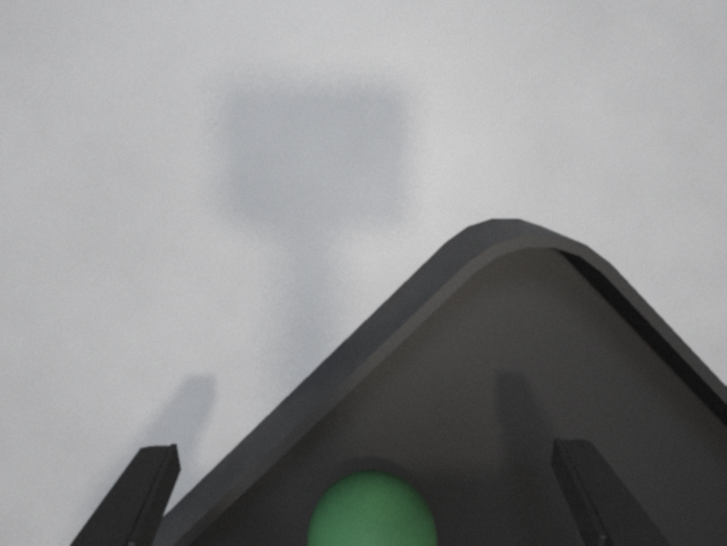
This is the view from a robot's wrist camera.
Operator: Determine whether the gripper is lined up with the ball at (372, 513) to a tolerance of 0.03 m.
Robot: No
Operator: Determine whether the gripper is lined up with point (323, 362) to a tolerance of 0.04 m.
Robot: Yes
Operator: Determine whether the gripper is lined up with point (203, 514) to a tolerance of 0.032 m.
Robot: No
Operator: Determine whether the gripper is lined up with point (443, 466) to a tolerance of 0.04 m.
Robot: No
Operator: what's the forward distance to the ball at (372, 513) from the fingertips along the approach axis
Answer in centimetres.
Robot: 2.5 cm
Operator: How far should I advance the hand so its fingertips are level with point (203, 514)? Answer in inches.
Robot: 0.9 in
